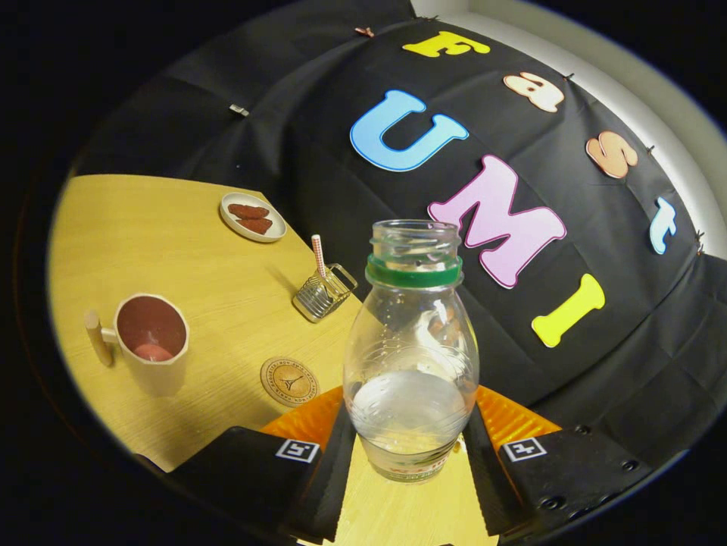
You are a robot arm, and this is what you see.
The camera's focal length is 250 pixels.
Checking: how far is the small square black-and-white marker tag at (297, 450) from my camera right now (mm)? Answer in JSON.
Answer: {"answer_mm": 67}
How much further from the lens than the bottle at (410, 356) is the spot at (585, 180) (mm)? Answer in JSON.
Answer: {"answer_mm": 401}
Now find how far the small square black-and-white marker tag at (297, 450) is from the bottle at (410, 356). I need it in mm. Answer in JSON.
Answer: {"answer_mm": 62}
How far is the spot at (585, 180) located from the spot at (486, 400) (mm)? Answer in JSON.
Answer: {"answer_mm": 840}
